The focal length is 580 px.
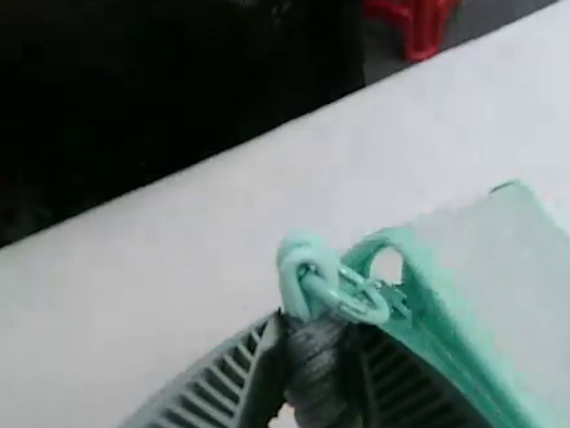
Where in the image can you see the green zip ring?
[348, 292]

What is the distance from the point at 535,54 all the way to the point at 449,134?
9.0 centimetres

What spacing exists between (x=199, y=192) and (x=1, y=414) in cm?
18.5

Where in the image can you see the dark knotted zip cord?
[319, 401]

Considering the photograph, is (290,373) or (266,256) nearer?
(290,373)

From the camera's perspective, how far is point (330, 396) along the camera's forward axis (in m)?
0.13

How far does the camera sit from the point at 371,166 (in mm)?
391

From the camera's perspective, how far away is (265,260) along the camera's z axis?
1.230 ft

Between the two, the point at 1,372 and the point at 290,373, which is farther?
the point at 1,372

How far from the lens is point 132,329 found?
1.224 ft

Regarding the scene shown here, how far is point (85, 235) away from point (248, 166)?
0.404ft

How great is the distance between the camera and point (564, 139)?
368mm

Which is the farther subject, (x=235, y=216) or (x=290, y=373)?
(x=235, y=216)

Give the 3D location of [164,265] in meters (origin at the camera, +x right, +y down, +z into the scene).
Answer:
(-0.079, 0.034, 0.391)

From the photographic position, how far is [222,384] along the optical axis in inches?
4.25

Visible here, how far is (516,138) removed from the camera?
37.7 centimetres

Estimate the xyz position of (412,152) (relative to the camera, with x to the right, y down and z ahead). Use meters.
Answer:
(0.087, -0.042, 0.390)

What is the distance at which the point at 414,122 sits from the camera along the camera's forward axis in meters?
0.40

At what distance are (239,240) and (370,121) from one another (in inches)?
4.94

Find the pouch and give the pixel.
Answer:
[521, 306]
